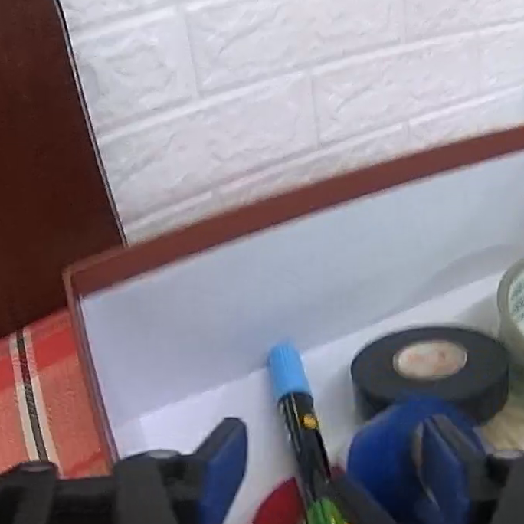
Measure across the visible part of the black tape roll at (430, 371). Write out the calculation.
Actual size ≈ 7.6 cm
Edges: (351, 370), (508, 376)
Size in the image = √((508 - 351)² + (376 - 370)²) = 157 px
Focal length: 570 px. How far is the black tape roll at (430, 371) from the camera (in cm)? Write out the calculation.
Distance from the camera = focal length × actual size / size in the image = 570 × 7.6 / 157 = 27.6 cm
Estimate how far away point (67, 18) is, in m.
0.310
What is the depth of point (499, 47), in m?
0.537
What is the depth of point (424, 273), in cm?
32.9
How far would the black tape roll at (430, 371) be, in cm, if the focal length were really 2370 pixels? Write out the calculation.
Distance from the camera = focal length × actual size / size in the image = 2370 × 7.6 / 157 = 114.7 cm
